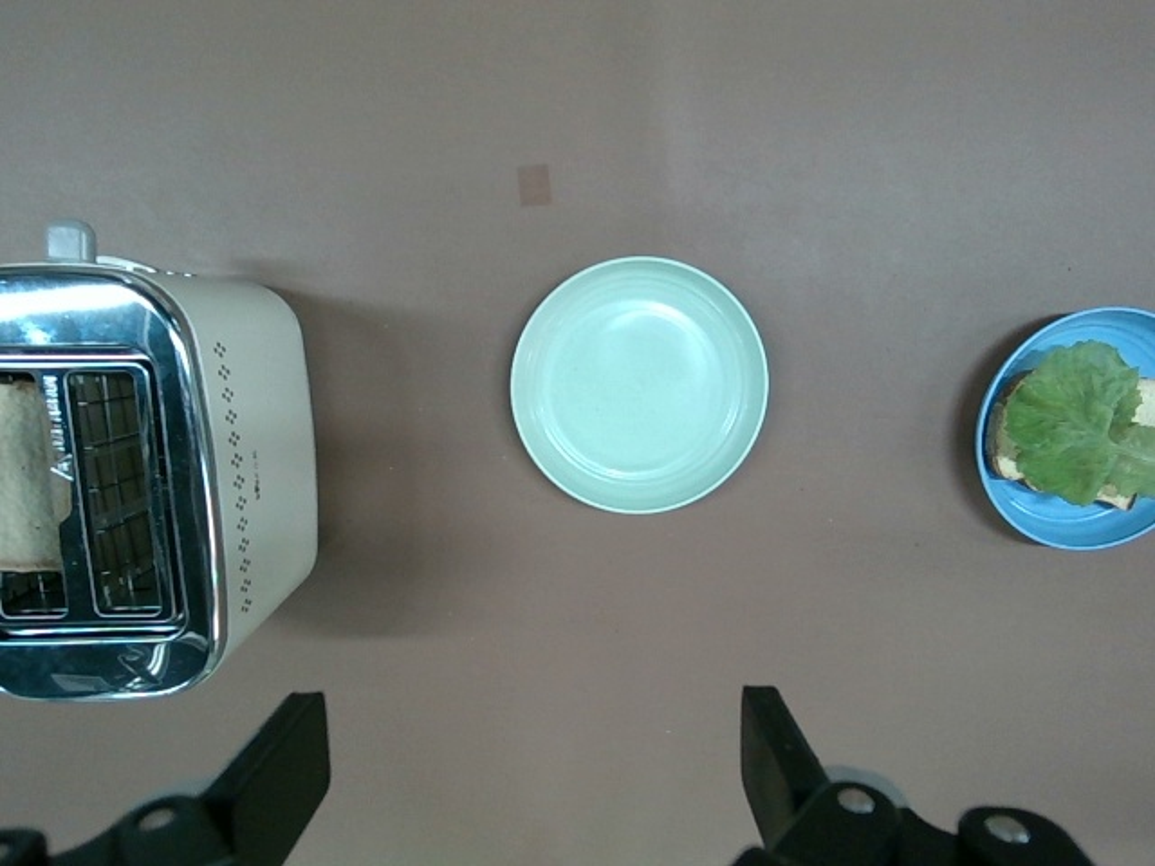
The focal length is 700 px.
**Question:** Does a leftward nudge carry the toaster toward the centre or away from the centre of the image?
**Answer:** away from the centre

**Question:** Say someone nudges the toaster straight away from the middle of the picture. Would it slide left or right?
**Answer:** left

